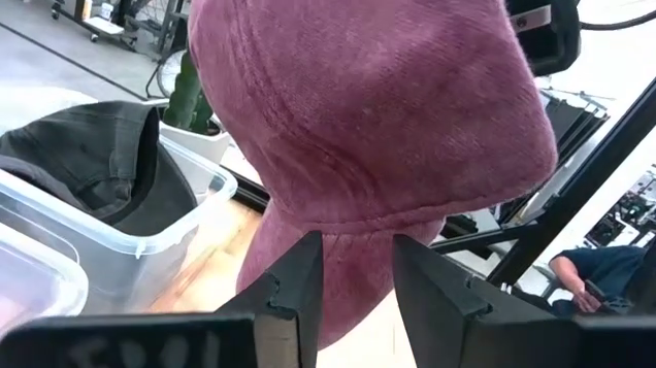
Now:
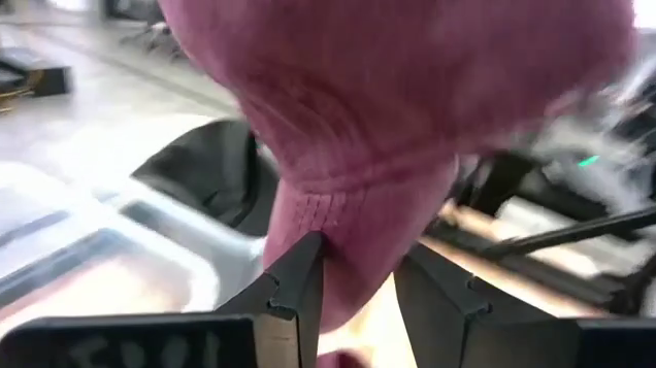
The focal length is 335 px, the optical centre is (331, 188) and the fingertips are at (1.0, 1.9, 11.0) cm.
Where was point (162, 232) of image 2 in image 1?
[11, 224]
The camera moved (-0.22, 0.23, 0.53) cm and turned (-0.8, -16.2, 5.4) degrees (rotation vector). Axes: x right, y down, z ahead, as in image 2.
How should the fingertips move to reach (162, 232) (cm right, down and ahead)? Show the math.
Match in image 1: (11, 224)
Lens distortion: small
With the camera's turn undone = (11, 224) rotated by (0.8, 16.2, -5.4) degrees = (160, 234)
Parallax in x = 160 - 162 = -2 px, too small to triangulate
Depth by eye ≈ 31.1 cm
Right of the camera ≈ -15.9 cm
Down from the camera ≈ 4.1 cm
Offset = (right, down, depth) - fingertips = (-15.9, 4.1, 31.1) - (1.0, 1.9, 11.0) = (-16.9, 2.2, 20.1) cm
If I closed now, would that point be between the fingertips? no
